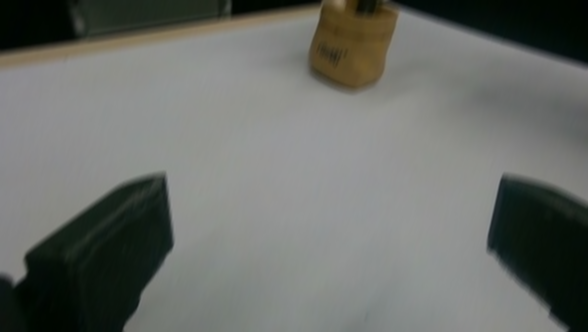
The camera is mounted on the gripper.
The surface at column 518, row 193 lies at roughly 78 mm from the camera.
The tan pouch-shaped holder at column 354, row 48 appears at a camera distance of 320 mm.
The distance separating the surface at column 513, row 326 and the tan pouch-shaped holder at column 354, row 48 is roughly 258 mm.
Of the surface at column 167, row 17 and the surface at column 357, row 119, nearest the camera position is the surface at column 357, row 119.
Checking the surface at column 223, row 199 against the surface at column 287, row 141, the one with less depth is the surface at column 223, row 199.
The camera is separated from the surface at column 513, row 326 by 169 mm.
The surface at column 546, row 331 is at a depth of 169 mm.
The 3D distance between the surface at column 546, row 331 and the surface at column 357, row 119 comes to 207 mm.
